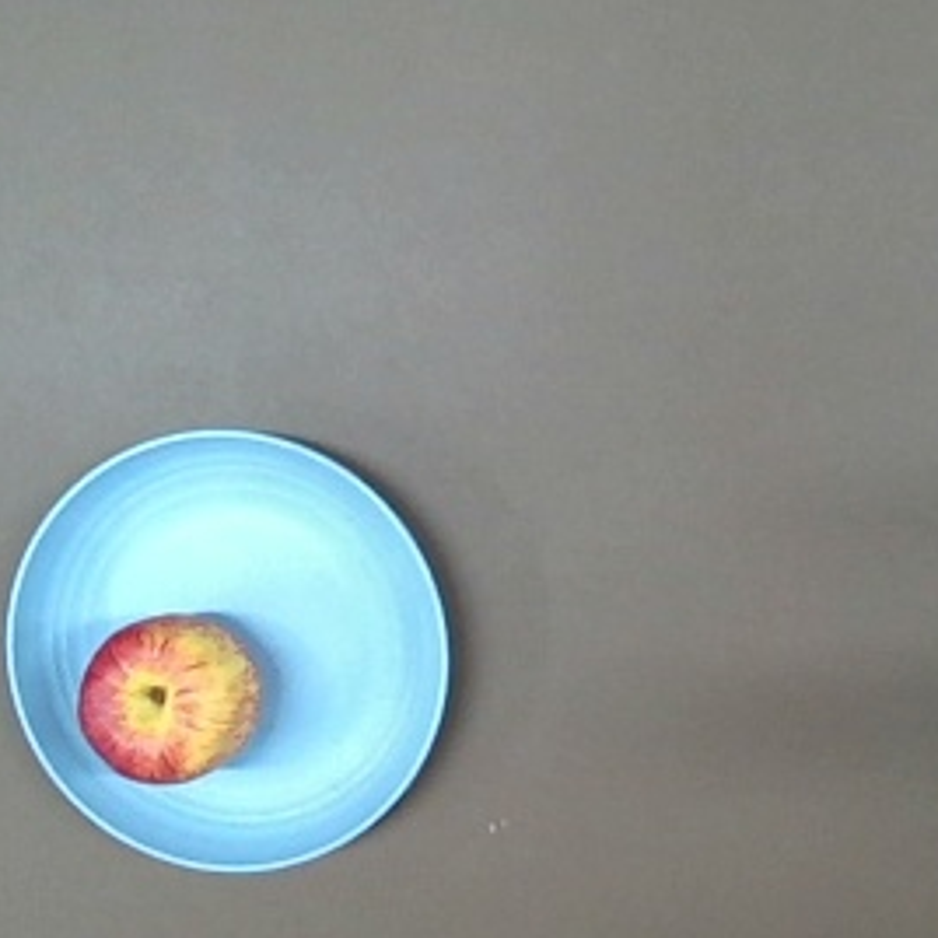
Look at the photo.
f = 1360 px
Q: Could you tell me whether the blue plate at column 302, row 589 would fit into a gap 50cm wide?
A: Yep
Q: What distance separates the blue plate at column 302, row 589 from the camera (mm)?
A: 613mm
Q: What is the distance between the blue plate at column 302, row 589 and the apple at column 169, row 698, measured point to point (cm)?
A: 8.2cm
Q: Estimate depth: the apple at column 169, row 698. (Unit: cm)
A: 56.2cm
